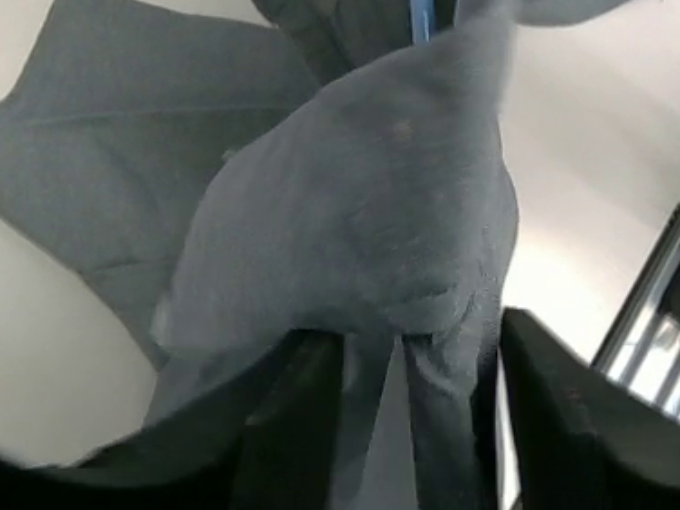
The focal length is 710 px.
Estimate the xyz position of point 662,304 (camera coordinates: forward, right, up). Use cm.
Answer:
(48.2, 23.1, -3.6)

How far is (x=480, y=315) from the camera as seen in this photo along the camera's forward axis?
12.5cm

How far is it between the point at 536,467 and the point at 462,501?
31 millimetres

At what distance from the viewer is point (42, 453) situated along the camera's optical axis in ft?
1.392

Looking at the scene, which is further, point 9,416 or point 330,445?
point 9,416

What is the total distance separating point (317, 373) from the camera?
11.1cm

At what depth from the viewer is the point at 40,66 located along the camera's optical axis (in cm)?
46.8

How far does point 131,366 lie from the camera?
0.439 metres

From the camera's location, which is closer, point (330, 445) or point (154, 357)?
point (330, 445)

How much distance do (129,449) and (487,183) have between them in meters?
0.075

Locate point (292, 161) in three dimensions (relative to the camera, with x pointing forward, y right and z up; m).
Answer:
(0.159, -0.010, 0.021)

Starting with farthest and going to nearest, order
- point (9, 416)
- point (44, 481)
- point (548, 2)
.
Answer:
point (548, 2), point (9, 416), point (44, 481)

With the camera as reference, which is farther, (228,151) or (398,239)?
(228,151)

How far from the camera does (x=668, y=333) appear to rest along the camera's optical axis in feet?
1.581

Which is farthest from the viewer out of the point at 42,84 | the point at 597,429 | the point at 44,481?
the point at 42,84

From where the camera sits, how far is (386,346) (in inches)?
5.28

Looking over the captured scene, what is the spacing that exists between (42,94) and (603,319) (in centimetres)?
39.4

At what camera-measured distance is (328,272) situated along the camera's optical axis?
0.464 feet

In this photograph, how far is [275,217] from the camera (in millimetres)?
161

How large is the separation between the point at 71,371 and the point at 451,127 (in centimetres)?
36.7

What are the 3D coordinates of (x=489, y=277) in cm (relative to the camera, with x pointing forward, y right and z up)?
(12.7, 2.7, -0.4)

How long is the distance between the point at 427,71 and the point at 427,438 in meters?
0.067

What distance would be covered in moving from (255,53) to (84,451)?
10.51 inches
